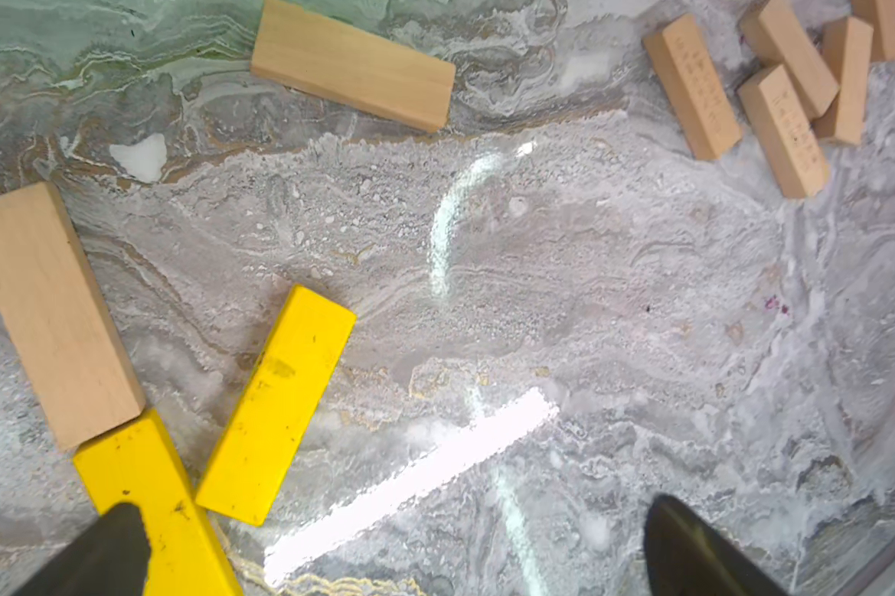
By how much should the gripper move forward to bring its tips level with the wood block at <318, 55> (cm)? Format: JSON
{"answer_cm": 16.6}
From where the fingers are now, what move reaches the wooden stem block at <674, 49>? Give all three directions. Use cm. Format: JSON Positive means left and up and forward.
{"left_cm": -15.3, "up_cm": 4.4, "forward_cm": 23.2}
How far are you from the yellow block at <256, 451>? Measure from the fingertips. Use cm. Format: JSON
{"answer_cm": 13.4}
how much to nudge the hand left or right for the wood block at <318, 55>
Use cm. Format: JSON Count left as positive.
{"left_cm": 3.3}
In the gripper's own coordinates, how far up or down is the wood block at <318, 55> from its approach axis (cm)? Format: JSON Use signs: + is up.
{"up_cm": 5.1}
